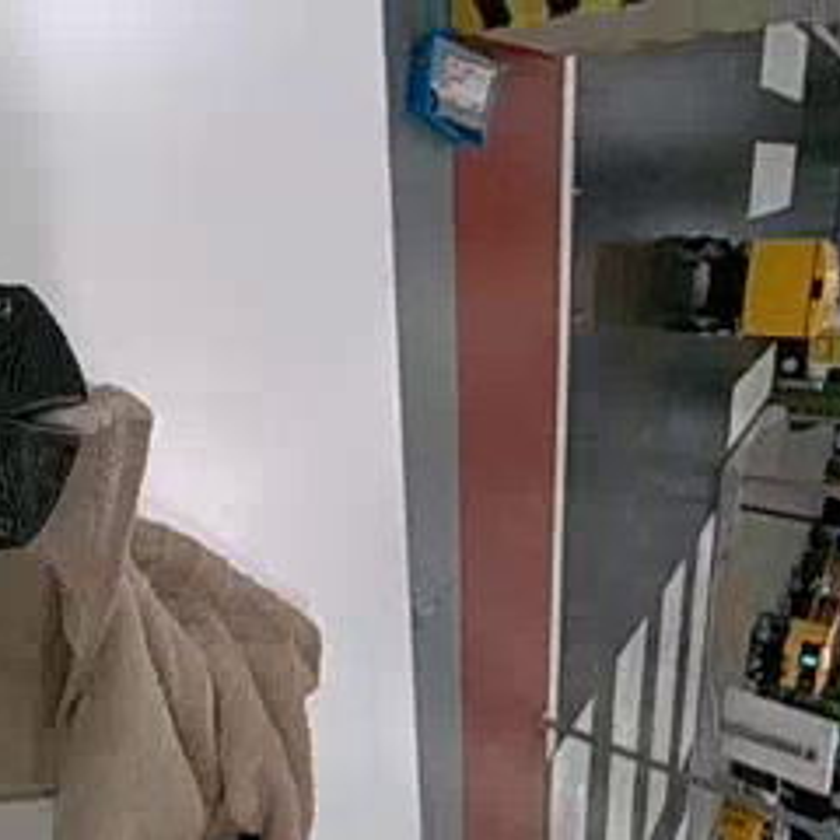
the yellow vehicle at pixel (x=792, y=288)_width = 0.50 meters
